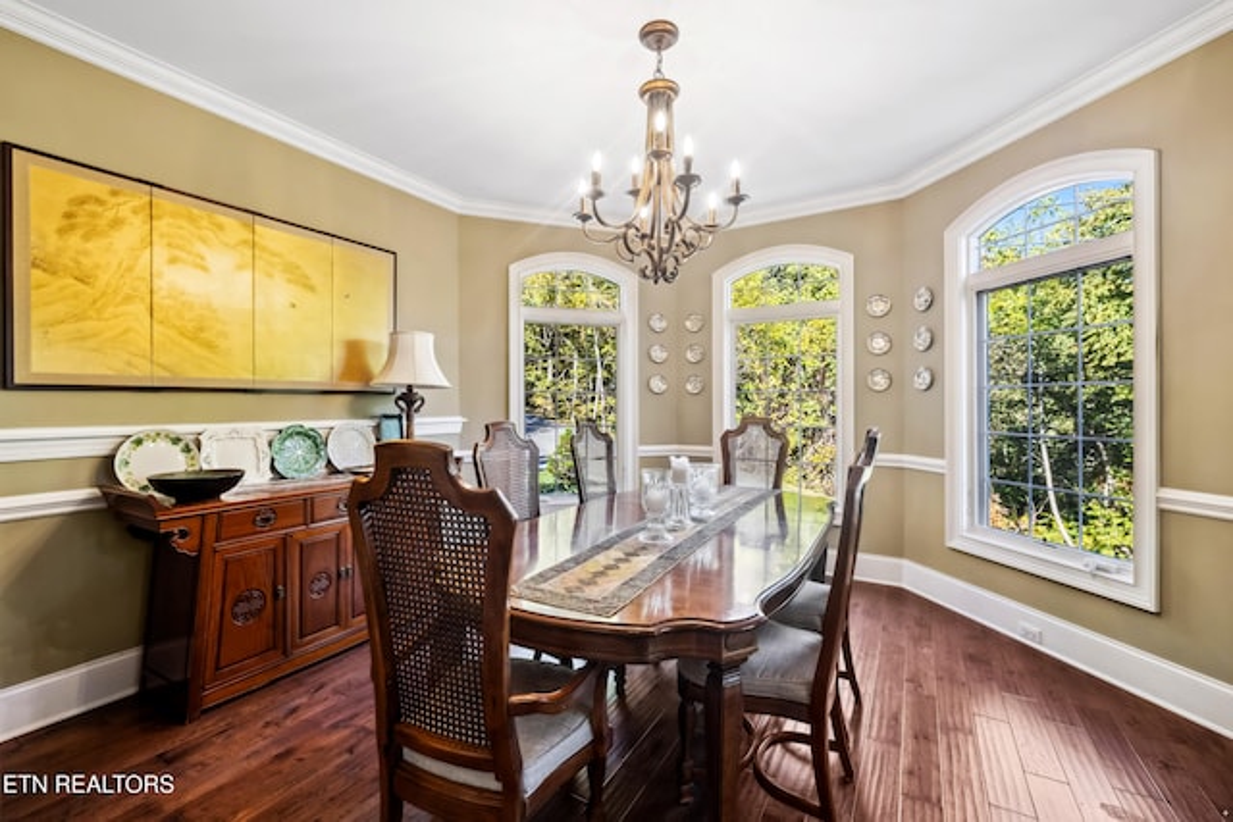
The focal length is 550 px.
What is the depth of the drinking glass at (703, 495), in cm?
270.6
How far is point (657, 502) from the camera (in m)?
2.176
